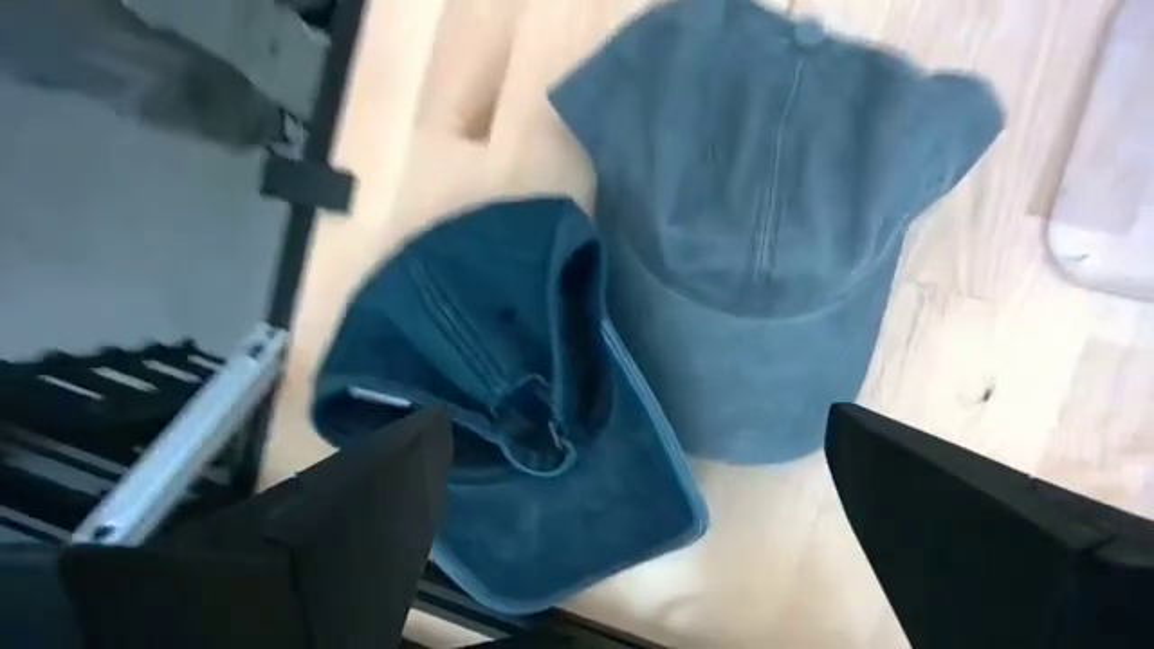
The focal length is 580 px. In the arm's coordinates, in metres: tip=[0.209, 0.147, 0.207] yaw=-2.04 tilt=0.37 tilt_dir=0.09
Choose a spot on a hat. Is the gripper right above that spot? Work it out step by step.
Hat: pixel (776, 141)
Going straight down, the gripper lands at: (675, 351)
Error right in the image: about 0.043 m
Error up in the image: about 0.094 m
Image right, in the arm's axes = (cos(yaw), sin(yaw)) = (cos(-2.04), sin(-2.04)) = (-0.452, -0.892)
Image up, in the arm's axes = (-sin(yaw), cos(yaw)) = (0.892, -0.452)
Move = error right * image right + error up * image up = 0.043 * (-0.452, -0.892) + 0.094 * (0.892, -0.452) = (0.064, -0.081) m
Target = tip + move = (0.209, 0.147) + (0.064, -0.081) = (0.273, 0.066) m
Distance to move = sqrt(0.064^2 + (-0.081)^2) = 0.103 m
Lined up (within 0.02 m)? 0.103 >= 0.02, so no
